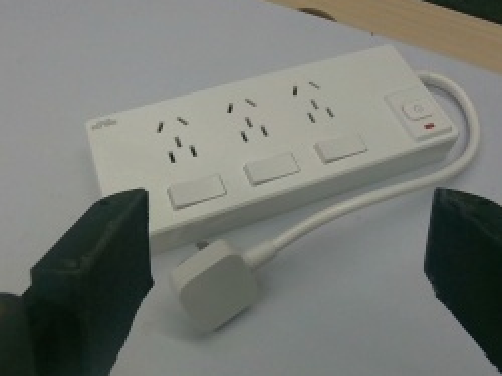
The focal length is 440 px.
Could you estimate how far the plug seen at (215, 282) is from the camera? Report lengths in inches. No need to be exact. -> I'd say 8 in.
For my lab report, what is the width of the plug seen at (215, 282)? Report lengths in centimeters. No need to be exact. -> 4 cm, roughly.
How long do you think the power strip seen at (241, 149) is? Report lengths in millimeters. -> Around 207 mm, longest side.
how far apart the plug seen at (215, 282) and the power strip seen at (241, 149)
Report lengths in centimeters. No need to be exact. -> They're about 8 cm apart.
